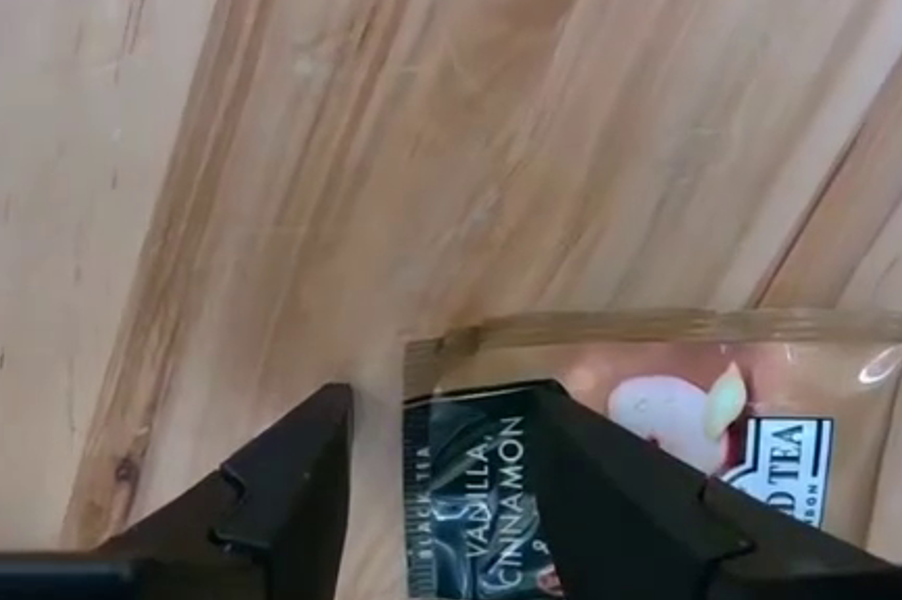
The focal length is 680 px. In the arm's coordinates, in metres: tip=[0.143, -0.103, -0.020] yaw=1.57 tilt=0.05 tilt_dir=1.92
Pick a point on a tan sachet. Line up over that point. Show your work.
Tan sachet: at (755, 390)
Going straight down, the gripper lands at: (455, 422)
Offset right in the picture ≈ 0.040 m
Offset up in the picture ≈ 0.012 m
Picture right, in the arm's axes = (cos(yaw), sin(yaw)) = (cos(1.57), sin(1.57)) = (0.001, 1.000)
Picture up, in the arm's axes = (-sin(yaw), cos(yaw)) = (-1.000, 0.001)
Move = offset right × picture right + offset up × picture up = 0.040 × (0.001, 1.000) + 0.012 × (-1.000, 0.001) = (-0.012, 0.040) m
New position = tip + move = (0.143, -0.103) + (-0.012, 0.040) = (0.131, -0.063) m
Distance to move = √((-0.012)² + 0.040²) = 0.042 m
Lined up already (within 0.02 m)? 0.042 ≥ 0.02, so no
